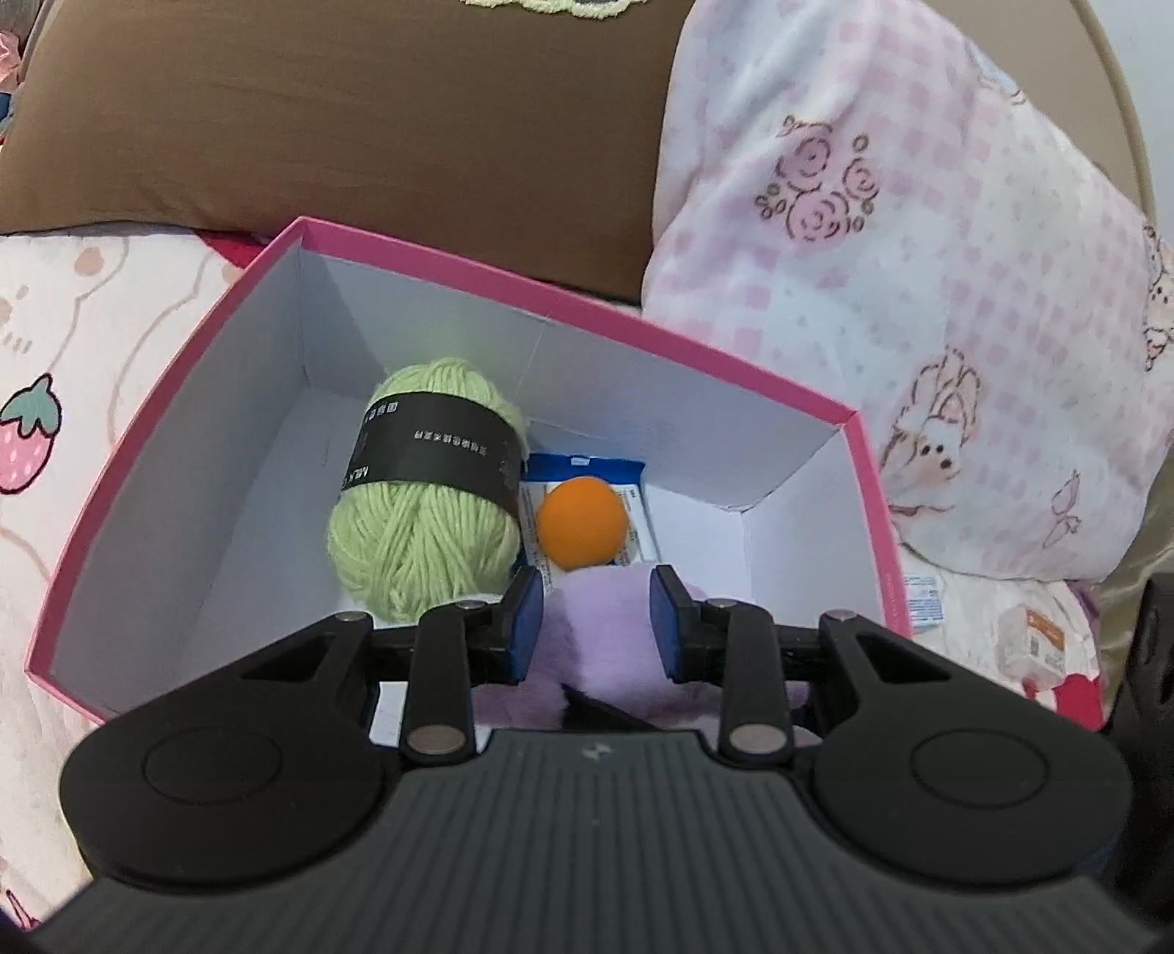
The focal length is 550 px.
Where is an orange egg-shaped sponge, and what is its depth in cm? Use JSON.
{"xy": [580, 521], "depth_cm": 22.9}
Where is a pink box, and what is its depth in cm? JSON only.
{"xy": [193, 561], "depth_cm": 17.2}
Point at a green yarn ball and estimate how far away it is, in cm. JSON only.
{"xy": [409, 548], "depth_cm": 18.6}
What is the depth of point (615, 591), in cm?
15.1
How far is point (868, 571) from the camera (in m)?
0.22
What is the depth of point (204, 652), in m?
0.18
